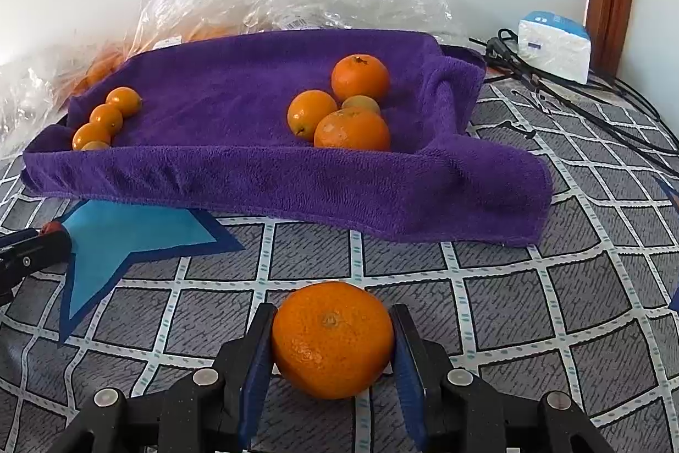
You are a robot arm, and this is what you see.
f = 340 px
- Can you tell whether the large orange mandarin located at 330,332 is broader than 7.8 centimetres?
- no
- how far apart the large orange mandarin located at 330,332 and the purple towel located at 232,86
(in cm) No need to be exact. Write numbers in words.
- twenty-six centimetres
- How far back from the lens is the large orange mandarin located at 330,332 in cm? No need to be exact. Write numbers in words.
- ten centimetres
